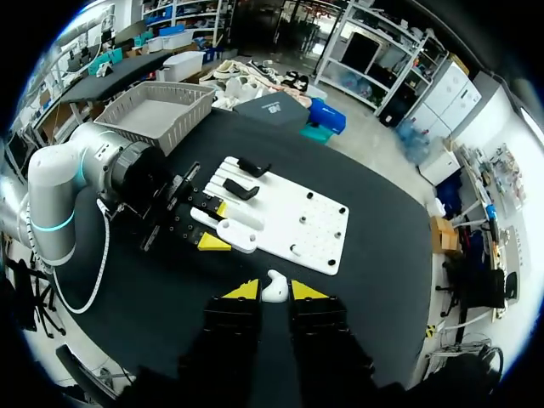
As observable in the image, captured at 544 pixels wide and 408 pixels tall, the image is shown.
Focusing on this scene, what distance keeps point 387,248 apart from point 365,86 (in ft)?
10.08

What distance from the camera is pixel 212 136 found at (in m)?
0.41

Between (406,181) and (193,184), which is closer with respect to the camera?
(193,184)

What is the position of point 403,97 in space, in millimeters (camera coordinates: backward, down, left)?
(-1886, -1886, -2066)

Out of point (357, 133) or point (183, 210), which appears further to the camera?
point (357, 133)

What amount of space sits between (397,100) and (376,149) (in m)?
1.23

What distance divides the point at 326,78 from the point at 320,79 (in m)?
0.13

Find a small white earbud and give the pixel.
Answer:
(274, 285)

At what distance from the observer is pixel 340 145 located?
1.74 metres

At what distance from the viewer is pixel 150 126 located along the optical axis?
385mm

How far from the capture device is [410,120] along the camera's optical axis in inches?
78.50

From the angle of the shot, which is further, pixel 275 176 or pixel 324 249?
pixel 275 176

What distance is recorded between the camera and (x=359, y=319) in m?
0.29

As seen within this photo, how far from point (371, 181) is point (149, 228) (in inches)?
20.84

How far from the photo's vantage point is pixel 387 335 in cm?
28.3

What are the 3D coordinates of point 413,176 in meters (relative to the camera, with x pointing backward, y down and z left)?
(-1.923, -0.520, -1.920)

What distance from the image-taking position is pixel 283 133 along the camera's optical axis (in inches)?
18.23

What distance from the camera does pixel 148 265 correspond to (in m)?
0.25
